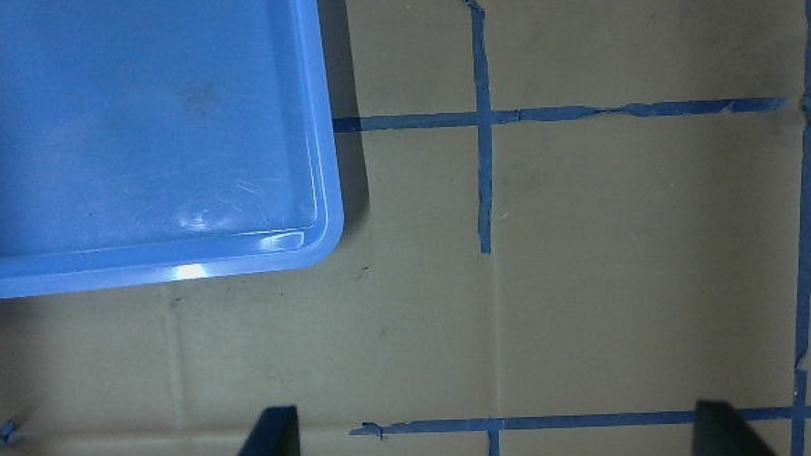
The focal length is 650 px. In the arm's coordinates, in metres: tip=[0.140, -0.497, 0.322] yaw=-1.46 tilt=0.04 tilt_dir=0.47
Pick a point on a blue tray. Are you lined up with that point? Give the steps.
Blue tray: pixel (165, 128)
Spot straight below the gripper: (468, 229)
Error right in the image: about -0.224 m
Error up in the image: about 0.081 m
Image right, in the arm's axes = (cos(yaw), sin(yaw)) = (cos(-1.46), sin(-1.46)) = (0.111, -0.994)
Image up, in the arm's axes = (-sin(yaw), cos(yaw)) = (0.994, 0.111)
Move = error right * image right + error up * image up = -0.224 * (0.111, -0.994) + 0.081 * (0.994, 0.111) = (0.056, 0.232) m
Goal = tip + move = (0.140, -0.497) + (0.056, 0.232) = (0.196, -0.265) m
Distance to move = sqrt(0.056^2 + 0.232^2) = 0.239 m
Lined up (within 0.02 m)? 0.239 >= 0.02, so no
